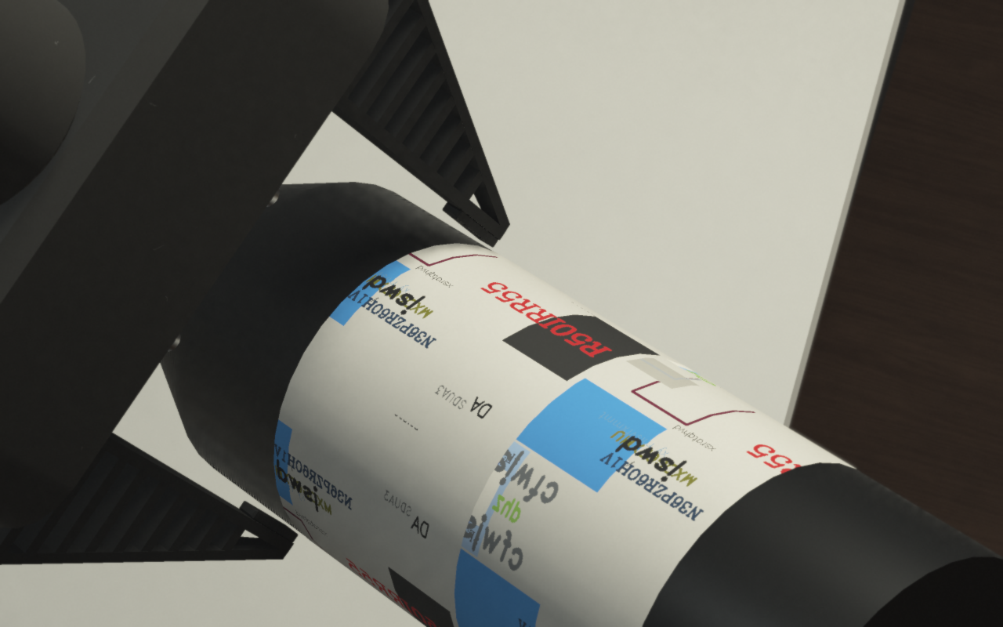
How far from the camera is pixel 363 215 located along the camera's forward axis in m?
0.66

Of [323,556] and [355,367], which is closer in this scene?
[355,367]

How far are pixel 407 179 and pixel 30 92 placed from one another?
0.46 meters

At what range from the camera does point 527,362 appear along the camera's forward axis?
605 millimetres

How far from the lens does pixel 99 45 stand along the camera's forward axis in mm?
542

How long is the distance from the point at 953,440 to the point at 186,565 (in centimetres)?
92.8

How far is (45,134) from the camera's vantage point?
529 mm

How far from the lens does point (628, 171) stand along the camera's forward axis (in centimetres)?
97.8

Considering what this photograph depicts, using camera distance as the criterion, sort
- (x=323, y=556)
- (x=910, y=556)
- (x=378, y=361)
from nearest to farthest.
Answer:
(x=910, y=556) < (x=378, y=361) < (x=323, y=556)

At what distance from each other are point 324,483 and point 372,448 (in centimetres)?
1.8

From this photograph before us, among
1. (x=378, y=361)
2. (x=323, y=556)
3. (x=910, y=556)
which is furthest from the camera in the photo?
(x=323, y=556)

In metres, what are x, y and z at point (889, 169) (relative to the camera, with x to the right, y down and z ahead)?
(0.241, -0.089, 1.842)

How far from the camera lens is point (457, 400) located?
0.60 meters

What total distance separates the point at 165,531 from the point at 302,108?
4.28 inches

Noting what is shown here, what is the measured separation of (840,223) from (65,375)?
464 millimetres

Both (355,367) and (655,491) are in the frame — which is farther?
(355,367)

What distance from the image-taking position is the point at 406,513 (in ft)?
1.99

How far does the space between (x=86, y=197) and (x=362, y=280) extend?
4.23 inches

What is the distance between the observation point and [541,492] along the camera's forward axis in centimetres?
58.4

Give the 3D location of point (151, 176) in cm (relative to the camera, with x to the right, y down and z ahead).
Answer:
(-6.4, -2.5, 54.6)

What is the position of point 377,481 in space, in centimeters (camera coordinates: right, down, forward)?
(-2.6, 3.5, 61.2)

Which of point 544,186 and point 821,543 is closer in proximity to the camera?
point 821,543

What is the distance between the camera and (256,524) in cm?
63.8
